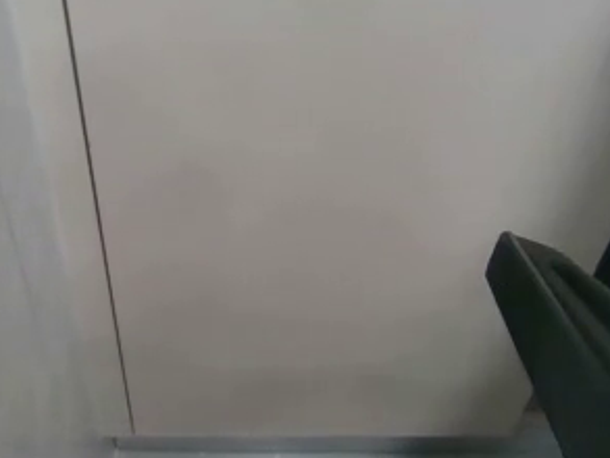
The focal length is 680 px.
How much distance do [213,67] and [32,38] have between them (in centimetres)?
12.3

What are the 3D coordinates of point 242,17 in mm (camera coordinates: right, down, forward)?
(-42, -135, 449)

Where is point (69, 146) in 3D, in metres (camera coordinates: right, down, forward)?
(-0.177, -0.062, 0.497)

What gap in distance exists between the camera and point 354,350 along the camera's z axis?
2.192 feet

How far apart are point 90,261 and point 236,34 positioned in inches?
9.31

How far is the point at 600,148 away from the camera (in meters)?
0.543

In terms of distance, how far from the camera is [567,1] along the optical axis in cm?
46.6

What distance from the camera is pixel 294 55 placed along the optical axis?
0.469 meters

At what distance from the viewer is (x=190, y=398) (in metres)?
0.702

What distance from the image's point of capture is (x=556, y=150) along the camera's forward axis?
0.540 metres

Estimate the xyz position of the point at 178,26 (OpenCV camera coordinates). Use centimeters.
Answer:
(-8.4, -13.2, 44.8)

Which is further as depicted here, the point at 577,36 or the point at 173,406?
the point at 173,406

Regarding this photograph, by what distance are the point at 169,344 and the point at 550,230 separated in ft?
1.142

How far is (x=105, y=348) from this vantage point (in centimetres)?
64.1

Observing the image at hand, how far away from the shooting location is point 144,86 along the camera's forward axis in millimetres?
472

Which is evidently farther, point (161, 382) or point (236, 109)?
point (161, 382)

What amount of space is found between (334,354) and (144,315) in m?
0.190

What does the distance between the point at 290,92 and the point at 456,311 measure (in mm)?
273

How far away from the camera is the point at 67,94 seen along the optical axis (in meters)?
0.470

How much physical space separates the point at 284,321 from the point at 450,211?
179 mm
